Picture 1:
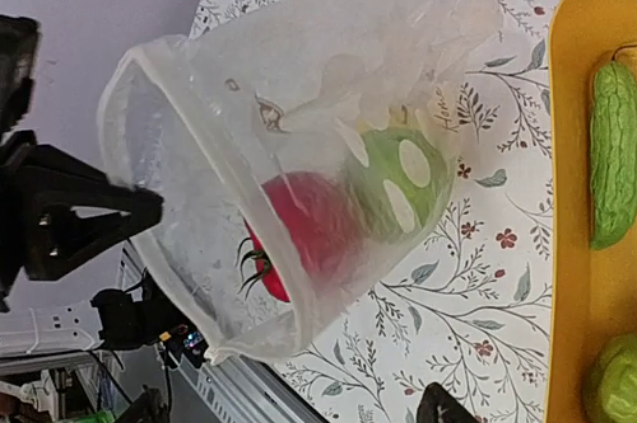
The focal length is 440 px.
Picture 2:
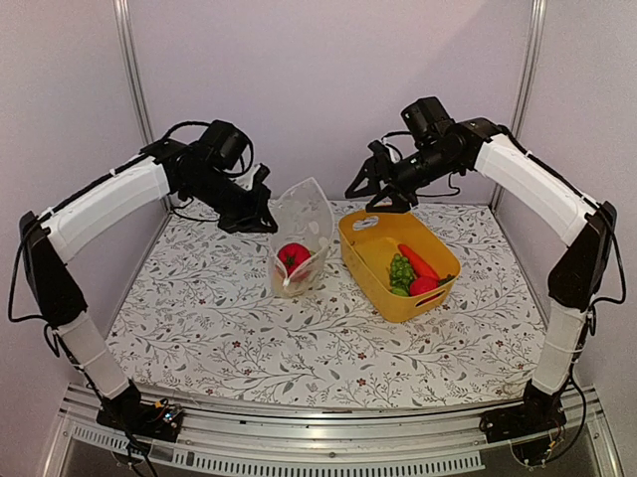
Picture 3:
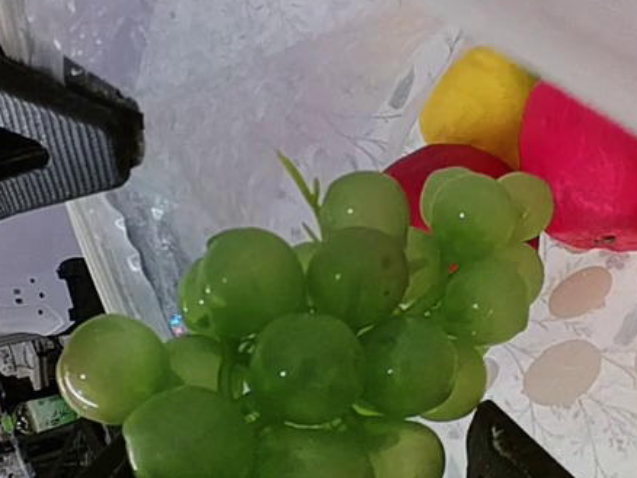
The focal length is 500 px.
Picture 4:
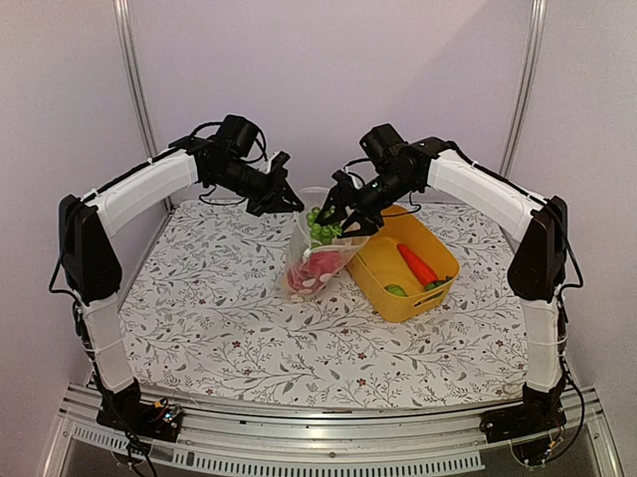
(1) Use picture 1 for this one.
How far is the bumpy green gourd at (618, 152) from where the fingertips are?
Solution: 25.9 cm.
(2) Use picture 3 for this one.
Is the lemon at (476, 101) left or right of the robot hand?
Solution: Right.
